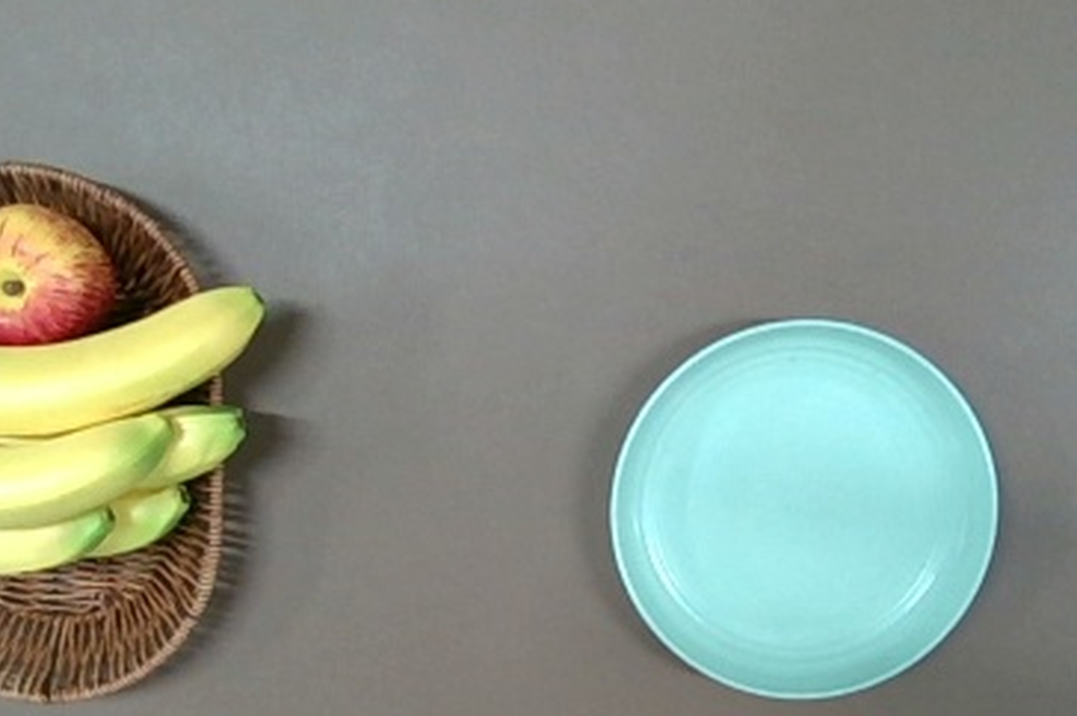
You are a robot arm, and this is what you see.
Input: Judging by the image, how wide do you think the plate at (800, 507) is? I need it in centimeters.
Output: 19.9 centimeters
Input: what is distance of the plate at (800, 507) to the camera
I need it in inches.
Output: 24.0 inches
